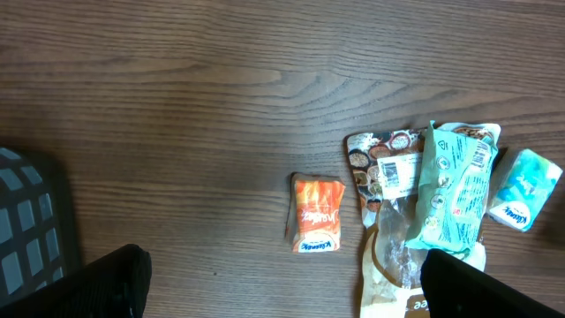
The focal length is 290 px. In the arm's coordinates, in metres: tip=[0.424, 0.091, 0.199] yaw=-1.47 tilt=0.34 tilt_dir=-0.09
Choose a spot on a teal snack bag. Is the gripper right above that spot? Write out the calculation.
Teal snack bag: pixel (460, 147)
Where the gripper would land: (269, 168)
Gap right in the picture: about 0.175 m
Gap up in the picture: about 0.025 m
Picture right, in the arm's axes = (cos(yaw), sin(yaw)) = (cos(-1.47), sin(-1.47)) = (0.101, -0.995)
Picture up, in the arm's axes = (-sin(yaw), cos(yaw)) = (0.995, 0.101)
Move = gap right * picture right + gap up * picture up = 0.175 * (0.101, -0.995) + 0.025 * (0.995, 0.101) = (0.043, -0.172) m
New position = tip + move = (0.424, 0.091) + (0.043, -0.172) = (0.467, -0.081) m
Length of the move = sqrt(0.043^2 + (-0.172)^2) = 0.177 m
Lined up (within 0.02 m)? 0.177 >= 0.02, so no
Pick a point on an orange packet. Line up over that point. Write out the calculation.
Orange packet: pixel (312, 223)
Where the gripper would land: (269, 168)
Gap right in the picture: about 0.041 m
Gap up in the picture: about -0.049 m
Picture right, in the arm's axes = (cos(yaw), sin(yaw)) = (cos(-1.47), sin(-1.47)) = (0.101, -0.995)
Picture up, in the arm's axes = (-sin(yaw), cos(yaw)) = (0.995, 0.101)
Move = gap right * picture right + gap up * picture up = 0.041 * (0.101, -0.995) + (-0.049) * (0.995, 0.101) = (-0.045, -0.046) m
New position = tip + move = (0.424, 0.091) + (-0.045, -0.046) = (0.379, 0.045) m
Length of the move = sqrt((-0.045)^2 + (-0.046)^2) = 0.064 m
Lined up before the move (within 0.02 m)? 0.064 >= 0.02, so no
